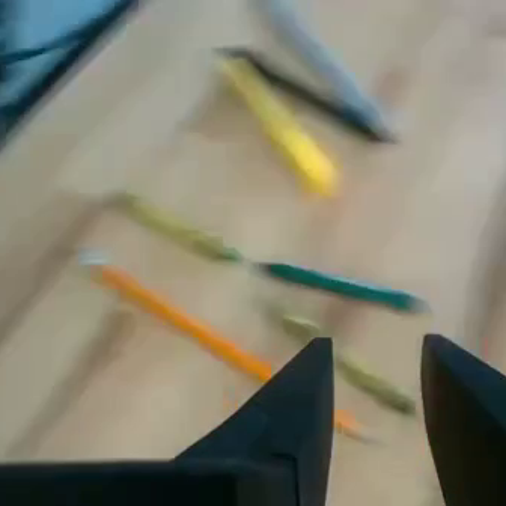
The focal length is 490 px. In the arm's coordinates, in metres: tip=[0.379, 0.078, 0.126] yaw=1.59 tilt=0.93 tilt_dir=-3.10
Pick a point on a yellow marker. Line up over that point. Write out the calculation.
Yellow marker: pixel (282, 136)
Spot straight below the gripper: (357, 471)
Error right in the picture ≈ -0.041 m
Error up in the picture ≈ 0.188 m
Picture right, in the arm's axes = (cos(yaw), sin(yaw)) = (cos(1.59), sin(1.59)) = (-0.019, 1.000)
Picture up, in the arm's axes = (-sin(yaw), cos(yaw)) = (-1.000, -0.019)
Move = error right × picture right + error up × picture up = -0.041 × (-0.019, 1.000) + 0.188 × (-1.000, -0.019) = (-0.187, -0.045) m
Goal = tip + move = (0.379, 0.078) + (-0.187, -0.045) = (0.192, 0.033) m
Length of the move = √((-0.187)² + (-0.045)²) = 0.192 m
Lined up before moving (within 0.02 m)? 0.192 ≥ 0.02, so no
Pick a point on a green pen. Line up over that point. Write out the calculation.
Green pen: pixel (335, 283)
Spot straight below the gripper: (357, 471)
Error right in the picture ≈ -0.009 m
Error up in the picture ≈ 0.090 m
Picture right, in the arm's axes = (cos(yaw), sin(yaw)) = (cos(1.59), sin(1.59)) = (-0.019, 1.000)
Picture up, in the arm's axes = (-sin(yaw), cos(yaw)) = (-1.000, -0.019)
Move = error right × picture right + error up × picture up = -0.009 × (-0.019, 1.000) + 0.090 × (-1.000, -0.019) = (-0.090, -0.011) m
Goal = tip + move = (0.379, 0.078) + (-0.090, -0.011) = (0.289, 0.067) m
Length of the move = √((-0.090)² + (-0.011)²) = 0.091 m
Lined up before moving (within 0.02 m)? 0.091 ≥ 0.02, so no
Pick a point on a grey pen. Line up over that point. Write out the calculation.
Grey pen: pixel (323, 68)
Spot straight below the gripper: (357, 471)
Error right in the picture ≈ -0.017 m
Error up in the picture ≈ 0.258 m
Picture right, in the arm's axes = (cos(yaw), sin(yaw)) = (cos(1.59), sin(1.59)) = (-0.019, 1.000)
Picture up, in the arm's axes = (-sin(yaw), cos(yaw)) = (-1.000, -0.019)
Move = error right × picture right + error up × picture up = -0.017 × (-0.019, 1.000) + 0.258 × (-1.000, -0.019) = (-0.258, -0.022) m
Goal = tip + move = (0.379, 0.078) + (-0.258, -0.022) = (0.121, 0.056) m
Length of the move = √((-0.258)² + (-0.022)²) = 0.259 m
Lined up before moving (within 0.02 m)? 0.259 ≥ 0.02, so no
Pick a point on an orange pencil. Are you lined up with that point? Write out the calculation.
Orange pencil: pixel (182, 323)
Spot straight below the gripper: (357, 471)
Error right in the picture ≈ -0.087 m
Error up in the picture ≈ 0.070 m
Picture right, in the arm's axes = (cos(yaw), sin(yaw)) = (cos(1.59), sin(1.59)) = (-0.019, 1.000)
Picture up, in the arm's axes = (-sin(yaw), cos(yaw)) = (-1.000, -0.019)
Move = error right × picture right + error up × picture up = -0.087 × (-0.019, 1.000) + 0.070 × (-1.000, -0.019) = (-0.068, -0.088) m
Goal = tip + move = (0.379, 0.078) + (-0.068, -0.088) = (0.311, -0.010) m
Length of the move = √((-0.068)² + (-0.088)²) = 0.111 m
Lined up (within 0.02 m)? 0.111 ≥ 0.02, so no
